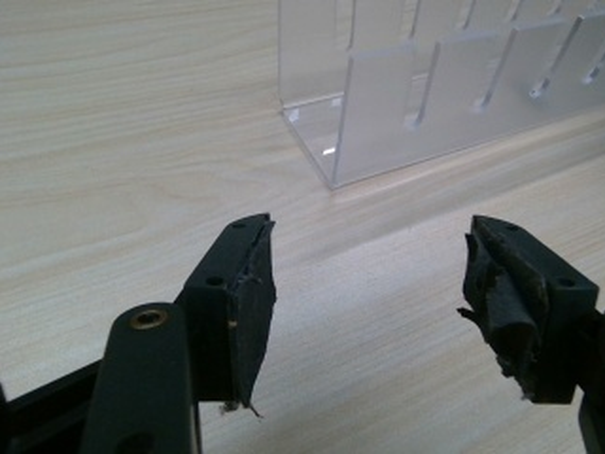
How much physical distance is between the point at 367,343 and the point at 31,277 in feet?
0.436

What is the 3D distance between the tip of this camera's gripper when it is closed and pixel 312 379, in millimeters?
59

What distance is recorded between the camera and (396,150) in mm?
196

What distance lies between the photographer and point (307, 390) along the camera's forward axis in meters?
0.144

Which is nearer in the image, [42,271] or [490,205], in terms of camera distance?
[42,271]

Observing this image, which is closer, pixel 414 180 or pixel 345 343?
pixel 345 343

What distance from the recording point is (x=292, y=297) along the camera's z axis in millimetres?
165

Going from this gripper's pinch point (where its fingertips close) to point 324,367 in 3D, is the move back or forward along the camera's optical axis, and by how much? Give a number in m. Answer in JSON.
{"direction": "forward", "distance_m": 0.036}

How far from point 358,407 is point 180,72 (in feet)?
0.688

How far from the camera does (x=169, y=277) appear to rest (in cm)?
16.9

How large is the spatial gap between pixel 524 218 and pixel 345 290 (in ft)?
0.326

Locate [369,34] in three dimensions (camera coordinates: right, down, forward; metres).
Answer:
(0.035, -0.100, 0.212)

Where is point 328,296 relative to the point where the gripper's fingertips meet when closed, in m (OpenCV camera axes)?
(-0.009, 0.020, 0.053)

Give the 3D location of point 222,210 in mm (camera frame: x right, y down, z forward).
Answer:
(-36, -7, 190)

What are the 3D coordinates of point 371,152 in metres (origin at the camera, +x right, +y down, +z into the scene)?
(0.032, -0.035, 0.190)

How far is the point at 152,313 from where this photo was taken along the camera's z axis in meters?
0.071

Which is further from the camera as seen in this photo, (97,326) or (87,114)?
(87,114)

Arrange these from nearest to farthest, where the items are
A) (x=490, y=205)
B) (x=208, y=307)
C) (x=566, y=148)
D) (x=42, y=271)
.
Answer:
(x=208, y=307)
(x=42, y=271)
(x=490, y=205)
(x=566, y=148)

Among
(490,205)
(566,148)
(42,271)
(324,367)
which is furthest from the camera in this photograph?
(566,148)

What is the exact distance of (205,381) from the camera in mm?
75

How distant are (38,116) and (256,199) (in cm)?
12.6

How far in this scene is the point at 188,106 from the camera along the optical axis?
23.2cm

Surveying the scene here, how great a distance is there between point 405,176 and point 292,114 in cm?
7.3

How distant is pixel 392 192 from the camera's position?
20.0 centimetres

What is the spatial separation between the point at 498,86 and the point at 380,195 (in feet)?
0.245

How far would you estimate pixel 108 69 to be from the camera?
0.250 m

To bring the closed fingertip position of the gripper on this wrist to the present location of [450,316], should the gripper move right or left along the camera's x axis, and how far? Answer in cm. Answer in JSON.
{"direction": "right", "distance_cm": 4.1}
